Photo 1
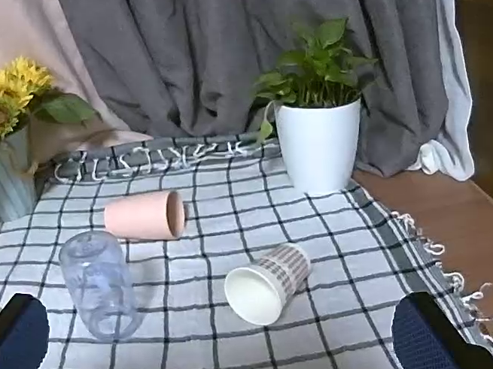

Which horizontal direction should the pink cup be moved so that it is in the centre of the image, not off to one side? right
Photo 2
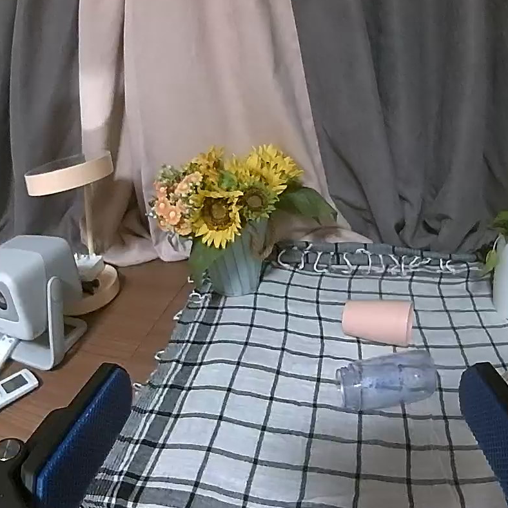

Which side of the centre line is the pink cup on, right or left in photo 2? right
